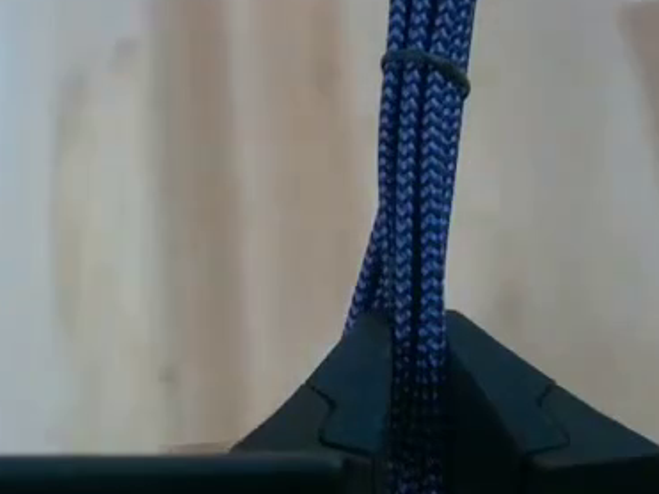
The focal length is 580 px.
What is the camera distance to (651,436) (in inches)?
5.88

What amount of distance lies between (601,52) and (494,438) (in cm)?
14.9

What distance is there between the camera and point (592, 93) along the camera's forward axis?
6.73 inches

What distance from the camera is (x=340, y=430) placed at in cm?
6.3

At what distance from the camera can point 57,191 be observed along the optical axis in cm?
24.1

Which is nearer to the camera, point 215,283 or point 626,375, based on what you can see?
point 626,375

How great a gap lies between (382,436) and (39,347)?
205mm

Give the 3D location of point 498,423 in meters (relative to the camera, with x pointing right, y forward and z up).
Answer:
(0.019, 0.065, -0.020)

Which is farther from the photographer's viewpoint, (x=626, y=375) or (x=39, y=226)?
(x=39, y=226)

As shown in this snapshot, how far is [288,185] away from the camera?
0.666 ft

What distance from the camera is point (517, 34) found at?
0.183 m

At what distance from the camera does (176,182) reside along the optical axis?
221mm

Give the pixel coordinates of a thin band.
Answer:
(430,59)

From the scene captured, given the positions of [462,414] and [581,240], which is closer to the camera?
[462,414]

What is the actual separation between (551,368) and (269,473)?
14.5 centimetres

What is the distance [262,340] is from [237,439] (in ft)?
0.110

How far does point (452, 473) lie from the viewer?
0.086 m

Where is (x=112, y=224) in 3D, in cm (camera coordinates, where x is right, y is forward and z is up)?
(-8.4, 22.8, 0.9)
